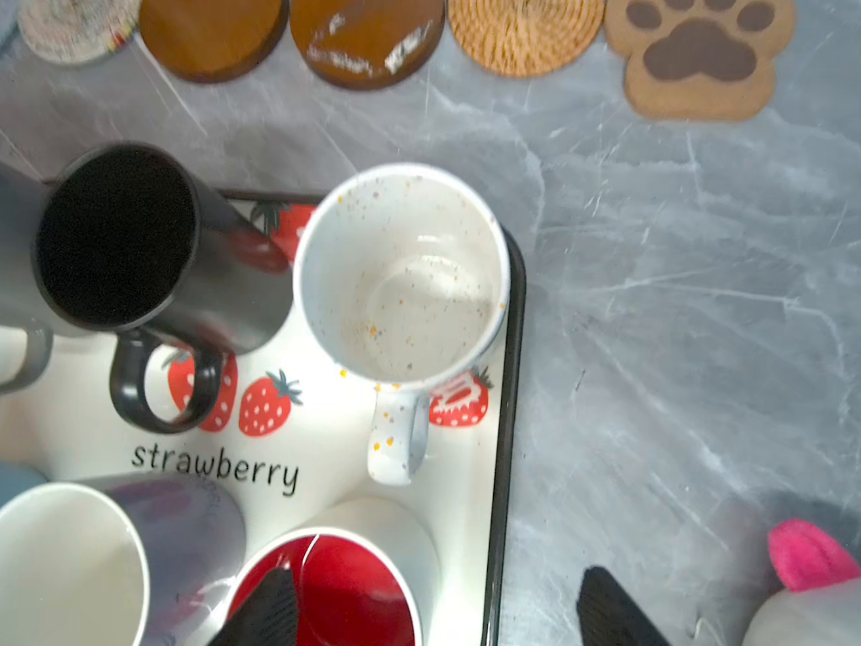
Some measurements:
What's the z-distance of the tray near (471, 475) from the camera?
25.5 cm
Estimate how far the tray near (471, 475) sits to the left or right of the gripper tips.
right 1.8 cm
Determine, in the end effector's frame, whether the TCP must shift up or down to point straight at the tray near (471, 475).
down
